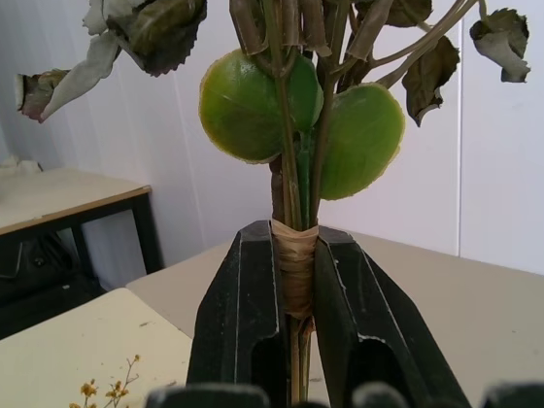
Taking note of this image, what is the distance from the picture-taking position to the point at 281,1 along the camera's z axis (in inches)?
2.98

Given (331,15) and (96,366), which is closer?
(331,15)

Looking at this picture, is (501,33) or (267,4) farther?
(501,33)

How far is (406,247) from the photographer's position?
2.272 feet

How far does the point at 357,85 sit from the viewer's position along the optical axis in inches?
3.46

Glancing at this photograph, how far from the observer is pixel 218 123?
83 mm

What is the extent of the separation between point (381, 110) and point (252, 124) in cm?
3.0

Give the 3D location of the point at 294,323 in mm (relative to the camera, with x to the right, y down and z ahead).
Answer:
(5, 28, 91)

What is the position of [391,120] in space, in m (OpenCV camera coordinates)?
(0.028, -0.019, 0.089)

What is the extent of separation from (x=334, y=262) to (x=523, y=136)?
53.1 cm

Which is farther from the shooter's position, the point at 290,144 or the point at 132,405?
the point at 132,405

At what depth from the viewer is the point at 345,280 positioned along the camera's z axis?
0.071m

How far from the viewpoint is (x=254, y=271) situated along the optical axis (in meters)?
0.074

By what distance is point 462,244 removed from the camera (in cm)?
59.3

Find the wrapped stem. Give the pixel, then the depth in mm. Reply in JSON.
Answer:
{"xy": [293, 268], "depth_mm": 88}

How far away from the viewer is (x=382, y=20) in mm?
83

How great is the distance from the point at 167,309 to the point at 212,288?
556mm

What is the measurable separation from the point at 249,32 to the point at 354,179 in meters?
0.040
